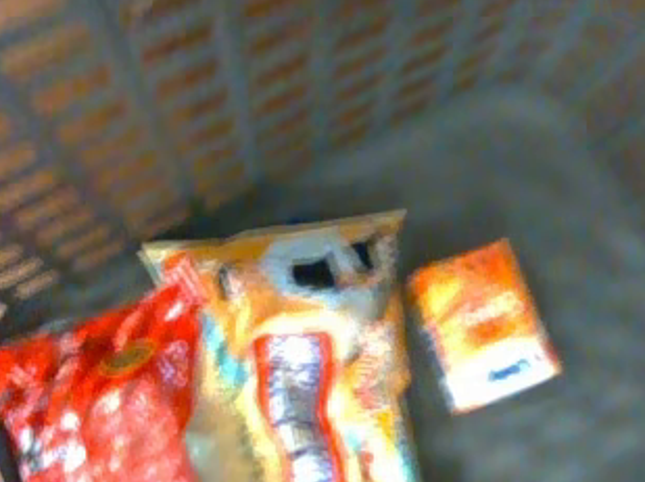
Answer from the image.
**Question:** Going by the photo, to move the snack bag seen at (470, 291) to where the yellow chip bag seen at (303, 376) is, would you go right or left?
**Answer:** left

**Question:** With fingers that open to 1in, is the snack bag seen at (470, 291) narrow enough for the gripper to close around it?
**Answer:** no

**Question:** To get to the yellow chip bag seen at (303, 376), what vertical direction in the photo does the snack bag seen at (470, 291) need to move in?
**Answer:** down

